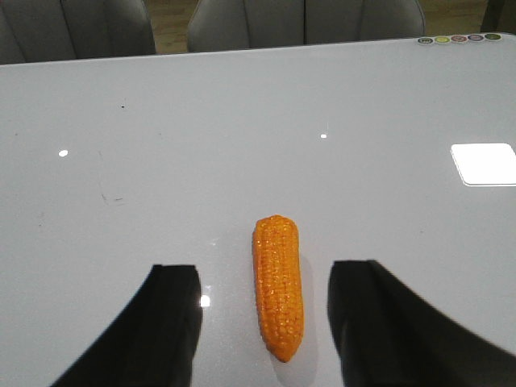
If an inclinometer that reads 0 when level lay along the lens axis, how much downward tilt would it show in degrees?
44°
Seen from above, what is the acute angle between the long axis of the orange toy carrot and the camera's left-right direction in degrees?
89°
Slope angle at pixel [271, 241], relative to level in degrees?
4°
